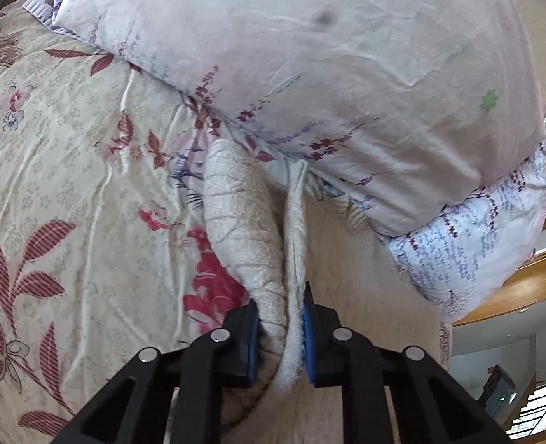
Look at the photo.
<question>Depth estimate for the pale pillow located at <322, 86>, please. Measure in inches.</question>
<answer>Around 5.1 in.</answer>
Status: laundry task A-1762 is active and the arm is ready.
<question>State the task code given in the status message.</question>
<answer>A-1762</answer>
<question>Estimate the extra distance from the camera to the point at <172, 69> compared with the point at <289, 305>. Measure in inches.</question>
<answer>It's 1.1 in farther away.</answer>
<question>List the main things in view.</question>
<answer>floral bedding, pillows, beige cloth, black gripper</answer>
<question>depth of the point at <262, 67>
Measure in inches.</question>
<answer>4.8 in from the camera.</answer>
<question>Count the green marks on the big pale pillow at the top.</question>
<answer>one</answer>
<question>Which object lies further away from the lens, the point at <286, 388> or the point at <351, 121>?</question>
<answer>That's the point at <351, 121>.</answer>
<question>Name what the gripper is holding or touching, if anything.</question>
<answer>a beige cloth</answer>
